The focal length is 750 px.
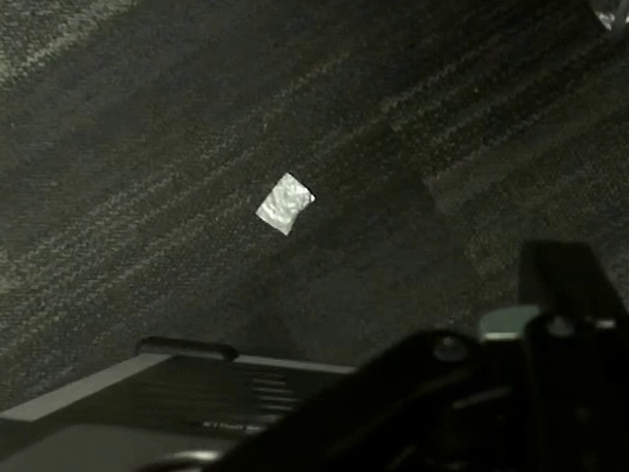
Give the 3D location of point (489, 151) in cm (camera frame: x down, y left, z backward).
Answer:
(-10.3, -21.2, -89.4)

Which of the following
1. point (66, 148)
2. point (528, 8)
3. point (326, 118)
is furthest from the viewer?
point (66, 148)

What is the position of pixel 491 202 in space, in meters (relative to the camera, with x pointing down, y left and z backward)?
(-0.042, -0.215, -0.897)

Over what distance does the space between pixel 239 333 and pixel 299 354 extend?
0.081m

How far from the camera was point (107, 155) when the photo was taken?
3.332 ft

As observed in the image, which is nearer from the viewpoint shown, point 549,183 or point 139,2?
point 549,183

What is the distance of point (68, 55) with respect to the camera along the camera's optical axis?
1017 mm

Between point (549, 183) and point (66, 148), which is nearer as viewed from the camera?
point (549, 183)

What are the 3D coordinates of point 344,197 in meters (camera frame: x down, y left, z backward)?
(-0.047, -0.039, -0.944)

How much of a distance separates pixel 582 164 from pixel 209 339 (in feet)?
1.709

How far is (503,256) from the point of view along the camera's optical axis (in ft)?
2.947

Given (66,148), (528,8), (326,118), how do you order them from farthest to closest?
(66,148)
(326,118)
(528,8)

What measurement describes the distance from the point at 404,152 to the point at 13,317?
0.555 m

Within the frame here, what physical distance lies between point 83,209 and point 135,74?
183mm

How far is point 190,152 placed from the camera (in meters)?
0.989

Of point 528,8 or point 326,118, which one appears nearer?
point 528,8

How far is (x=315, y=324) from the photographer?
38.01 inches

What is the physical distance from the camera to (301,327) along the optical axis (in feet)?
3.183

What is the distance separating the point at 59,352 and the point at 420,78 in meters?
0.588

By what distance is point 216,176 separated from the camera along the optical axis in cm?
98.3

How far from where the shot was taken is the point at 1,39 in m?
1.038

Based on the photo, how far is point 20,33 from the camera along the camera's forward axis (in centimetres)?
103.1

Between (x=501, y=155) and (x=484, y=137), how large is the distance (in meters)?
0.030
